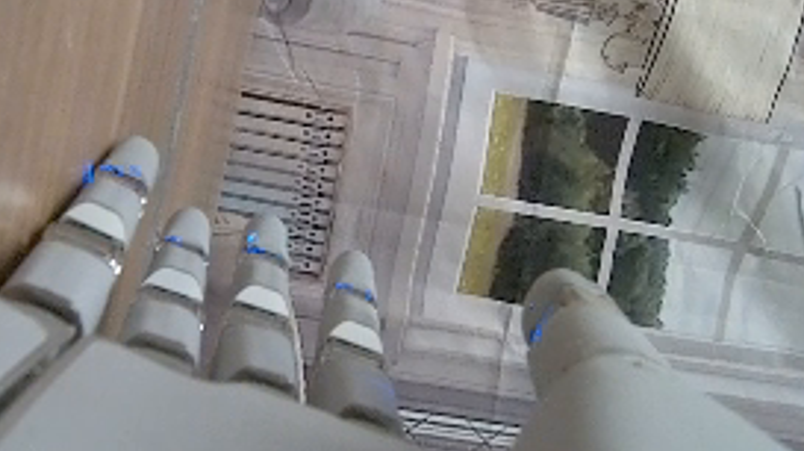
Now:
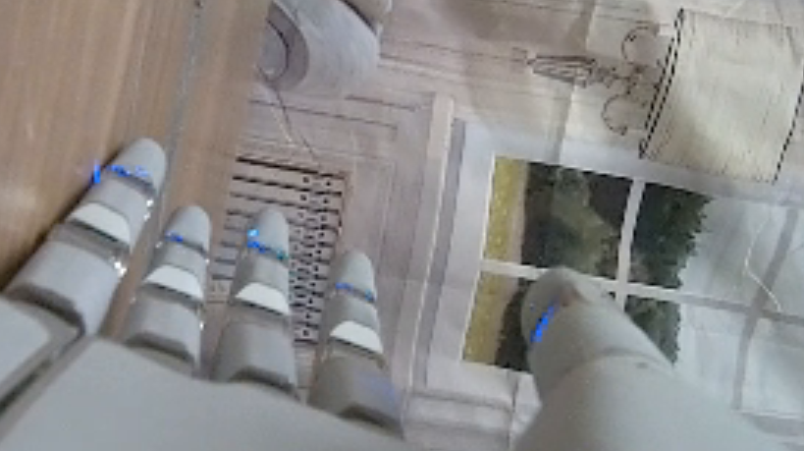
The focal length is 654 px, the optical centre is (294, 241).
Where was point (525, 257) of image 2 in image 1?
[521, 193]
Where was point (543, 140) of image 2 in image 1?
[543, 77]
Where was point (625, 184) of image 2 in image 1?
[622, 122]
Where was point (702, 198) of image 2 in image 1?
[695, 137]
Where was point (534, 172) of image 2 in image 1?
[533, 110]
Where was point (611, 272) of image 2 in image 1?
[603, 208]
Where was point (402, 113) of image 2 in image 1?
[403, 49]
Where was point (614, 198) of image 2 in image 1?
[609, 136]
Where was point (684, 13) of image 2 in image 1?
out of view
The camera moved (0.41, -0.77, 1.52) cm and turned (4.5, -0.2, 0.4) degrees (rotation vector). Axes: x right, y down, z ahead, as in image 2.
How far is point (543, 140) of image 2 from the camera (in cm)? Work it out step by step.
Match in image 1: (543, 77)
Lens distortion: small, but non-square pixels can throw off triangulation
Depth ≈ 54.8 cm
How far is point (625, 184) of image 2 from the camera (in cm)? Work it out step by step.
Match in image 1: (622, 122)
Lens distortion: small, but non-square pixels can throw off triangulation
Depth ≈ 55.3 cm
